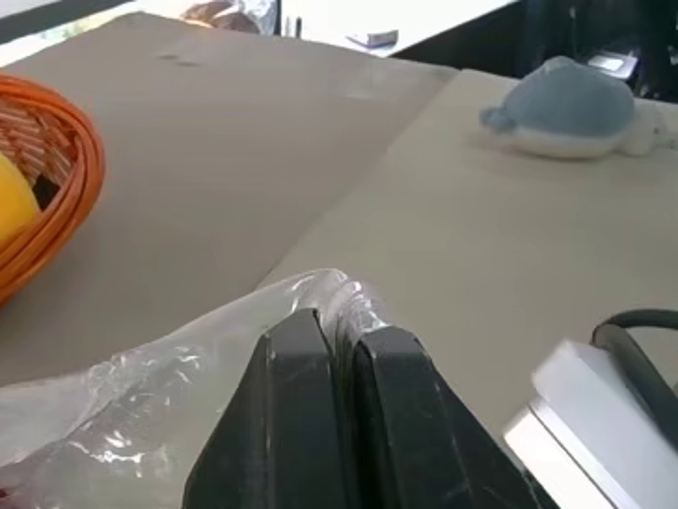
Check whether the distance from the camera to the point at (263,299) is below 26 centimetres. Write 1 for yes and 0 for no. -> 1
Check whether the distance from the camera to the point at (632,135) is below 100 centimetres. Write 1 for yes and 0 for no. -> 1
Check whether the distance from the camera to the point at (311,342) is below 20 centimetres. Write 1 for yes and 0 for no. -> 1
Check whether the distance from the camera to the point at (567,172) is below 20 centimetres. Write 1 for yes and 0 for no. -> 0
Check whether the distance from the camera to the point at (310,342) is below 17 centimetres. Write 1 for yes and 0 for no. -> 1
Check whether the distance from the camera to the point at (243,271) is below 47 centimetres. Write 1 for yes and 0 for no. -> 1
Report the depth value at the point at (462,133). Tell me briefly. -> I'd estimate 53 centimetres.
